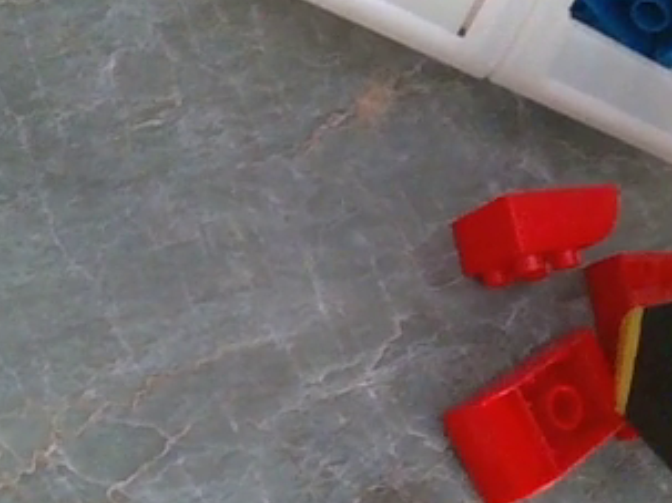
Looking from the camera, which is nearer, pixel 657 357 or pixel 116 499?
pixel 116 499

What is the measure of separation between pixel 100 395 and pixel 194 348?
2.6cm

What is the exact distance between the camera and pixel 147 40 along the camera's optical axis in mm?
258

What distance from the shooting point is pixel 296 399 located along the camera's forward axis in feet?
0.813

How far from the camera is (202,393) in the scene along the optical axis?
0.237m

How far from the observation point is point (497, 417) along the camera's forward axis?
0.827ft

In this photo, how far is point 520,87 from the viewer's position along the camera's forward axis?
27.9 centimetres

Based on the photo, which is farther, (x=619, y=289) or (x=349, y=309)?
(x=619, y=289)

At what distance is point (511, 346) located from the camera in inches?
11.20

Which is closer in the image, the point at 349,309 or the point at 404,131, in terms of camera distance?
the point at 349,309

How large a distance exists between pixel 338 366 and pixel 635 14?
0.156m

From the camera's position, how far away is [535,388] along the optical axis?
0.868ft

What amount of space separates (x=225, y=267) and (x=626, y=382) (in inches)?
4.88

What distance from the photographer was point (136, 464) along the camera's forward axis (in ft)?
0.740

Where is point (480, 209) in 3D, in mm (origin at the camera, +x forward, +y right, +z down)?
(273, 46, -13)

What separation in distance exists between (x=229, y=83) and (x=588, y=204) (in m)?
0.118

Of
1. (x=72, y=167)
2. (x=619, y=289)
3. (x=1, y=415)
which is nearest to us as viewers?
(x=1, y=415)

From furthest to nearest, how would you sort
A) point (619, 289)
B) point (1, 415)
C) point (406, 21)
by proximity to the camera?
point (619, 289)
point (406, 21)
point (1, 415)

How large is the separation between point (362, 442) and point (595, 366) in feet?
0.258

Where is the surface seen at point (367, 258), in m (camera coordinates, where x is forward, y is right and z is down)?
(0.270, 0.010, 0.002)

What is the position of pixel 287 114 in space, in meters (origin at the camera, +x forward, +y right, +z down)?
(0.272, -0.014, -0.042)

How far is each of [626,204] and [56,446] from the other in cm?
21.7

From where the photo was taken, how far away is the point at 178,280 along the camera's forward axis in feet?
0.798
